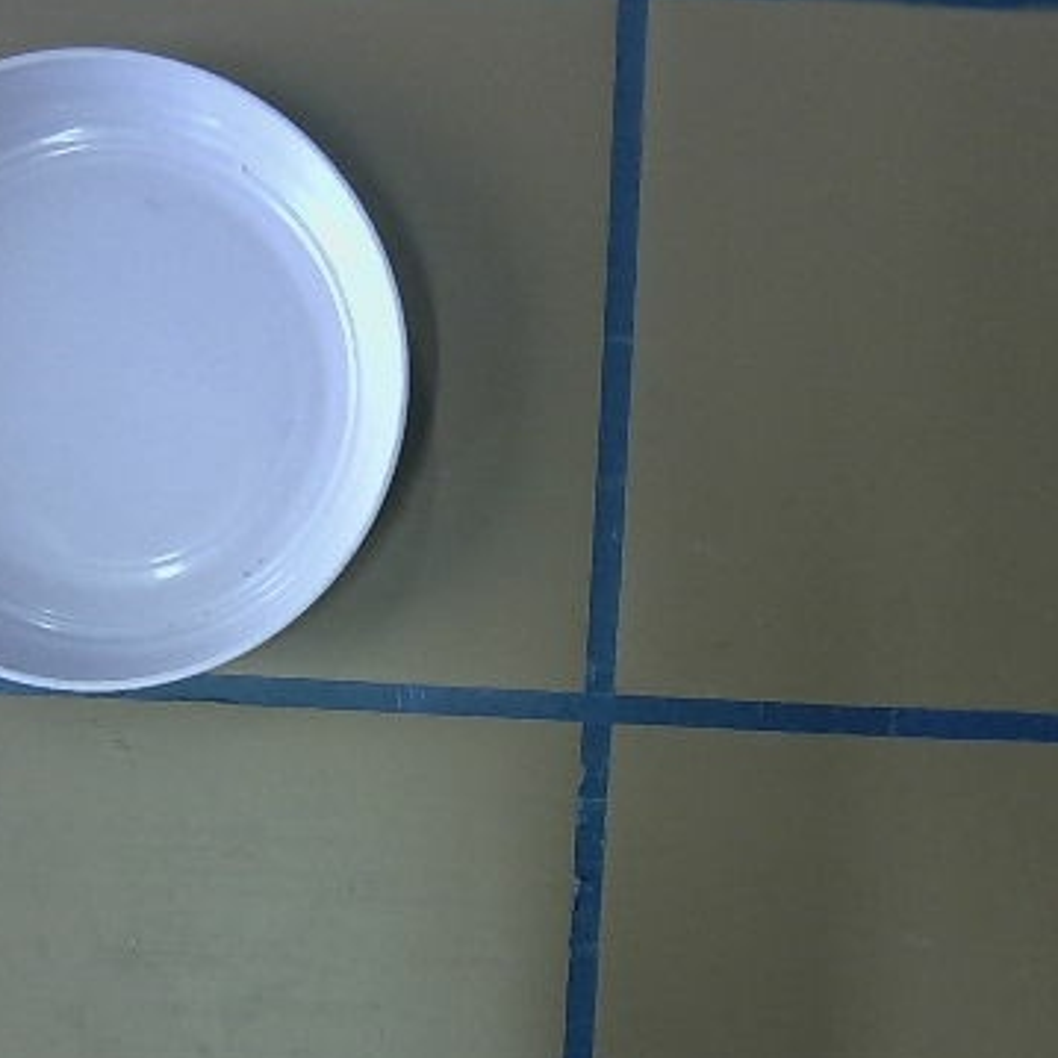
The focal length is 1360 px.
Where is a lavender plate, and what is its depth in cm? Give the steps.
Position in the image: (89, 366)
Edge pixels: (91, 48), (91, 691)
Span in the image = 691 - 48 = 643 px
Physical span ~ 19.9 cm
Distance from the camera = focal length * physical span / span in the image = 1360 * 19.9 / 643 = 42.1 cm
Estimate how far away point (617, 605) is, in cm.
45.2
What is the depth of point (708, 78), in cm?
44.4
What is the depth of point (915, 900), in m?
0.456
